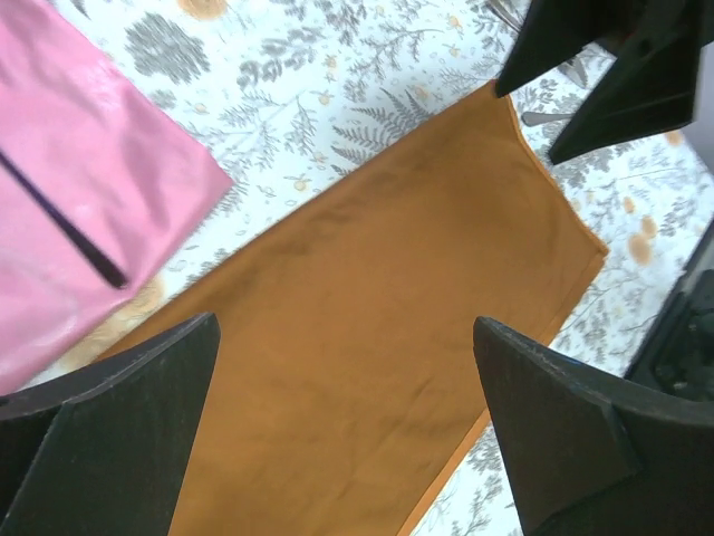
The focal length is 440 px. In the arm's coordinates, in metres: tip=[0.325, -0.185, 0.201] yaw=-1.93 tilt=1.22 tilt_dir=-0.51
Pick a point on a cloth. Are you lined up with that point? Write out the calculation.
Cloth: pixel (343, 427)
Going straight down, the gripper lands at: (249, 368)
Offset right in the picture ≈ 0.072 m
Offset up in the picture ≈ -0.038 m
Picture right, in the arm's axes = (cos(yaw), sin(yaw)) = (cos(-1.93), sin(-1.93)) = (-0.352, -0.936)
Picture up, in the arm's axes = (-sin(yaw), cos(yaw)) = (0.936, -0.352)
Move = offset right × picture right + offset up × picture up = 0.072 × (-0.352, -0.936) + (-0.038) × (0.936, -0.352) = (-0.061, -0.054) m
Target = tip + move = (0.325, -0.185) + (-0.061, -0.054) = (0.264, -0.239) m
Distance to move = √((-0.061)² + (-0.054)²) = 0.081 m
Lined up (within 0.02 m)? 0.081 ≥ 0.02, so no
